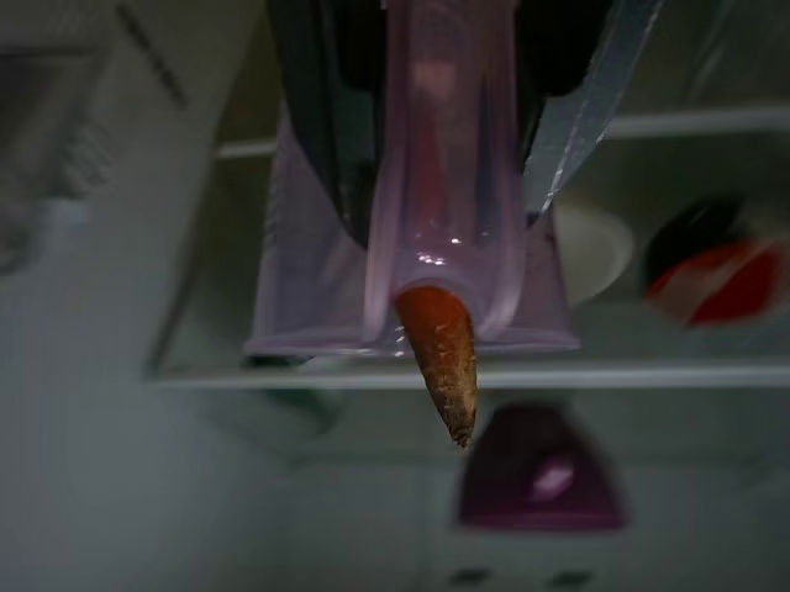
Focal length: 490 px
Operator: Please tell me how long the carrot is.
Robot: 0.9 inches.
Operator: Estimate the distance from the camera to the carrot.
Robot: 2.7 inches.
